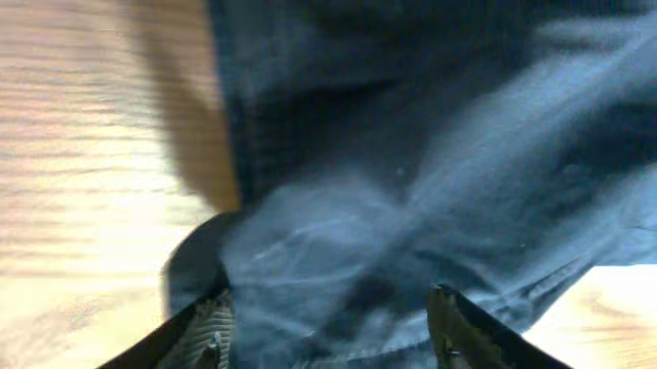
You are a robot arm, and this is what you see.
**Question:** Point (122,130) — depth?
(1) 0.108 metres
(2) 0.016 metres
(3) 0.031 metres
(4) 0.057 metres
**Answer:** 1

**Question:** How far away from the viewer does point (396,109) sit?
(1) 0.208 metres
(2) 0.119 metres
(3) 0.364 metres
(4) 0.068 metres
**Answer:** 2

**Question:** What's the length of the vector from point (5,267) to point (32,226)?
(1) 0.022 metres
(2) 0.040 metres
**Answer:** 1

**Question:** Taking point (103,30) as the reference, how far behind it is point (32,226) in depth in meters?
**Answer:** 0.021 metres

